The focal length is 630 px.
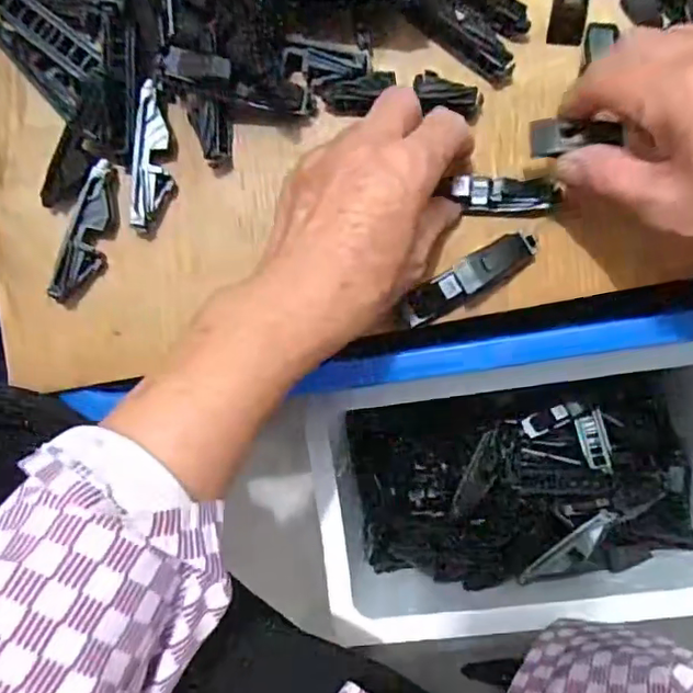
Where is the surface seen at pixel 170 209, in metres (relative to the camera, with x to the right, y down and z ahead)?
(-0.101, -0.078, 0.360)

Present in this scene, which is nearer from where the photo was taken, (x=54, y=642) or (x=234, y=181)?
(x=54, y=642)

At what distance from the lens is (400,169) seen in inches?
10.30

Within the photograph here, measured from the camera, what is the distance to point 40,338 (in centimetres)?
36.2

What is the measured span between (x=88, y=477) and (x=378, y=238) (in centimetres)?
14.5

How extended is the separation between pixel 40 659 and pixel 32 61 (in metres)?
0.308

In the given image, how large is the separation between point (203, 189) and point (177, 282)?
5.5 centimetres

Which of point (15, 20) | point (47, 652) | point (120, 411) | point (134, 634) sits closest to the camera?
point (47, 652)

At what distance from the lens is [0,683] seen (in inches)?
7.47

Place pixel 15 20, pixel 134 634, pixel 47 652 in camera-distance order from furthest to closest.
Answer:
pixel 15 20 > pixel 134 634 > pixel 47 652

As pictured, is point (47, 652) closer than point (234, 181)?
Yes

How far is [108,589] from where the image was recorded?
0.688ft

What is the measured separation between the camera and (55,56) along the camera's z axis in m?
0.349

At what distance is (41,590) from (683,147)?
0.908 feet

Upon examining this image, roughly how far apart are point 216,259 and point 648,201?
0.737 feet

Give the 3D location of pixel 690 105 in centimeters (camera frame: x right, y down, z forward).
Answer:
(12.9, -9.0, 23.5)

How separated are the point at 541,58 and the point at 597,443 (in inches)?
11.15

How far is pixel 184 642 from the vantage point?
240 millimetres

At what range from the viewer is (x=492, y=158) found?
1.111ft

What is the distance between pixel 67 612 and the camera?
202mm

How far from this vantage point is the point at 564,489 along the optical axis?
0.478 meters

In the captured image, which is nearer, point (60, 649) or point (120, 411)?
point (60, 649)

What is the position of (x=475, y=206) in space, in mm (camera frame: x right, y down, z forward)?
(68, -74, 331)
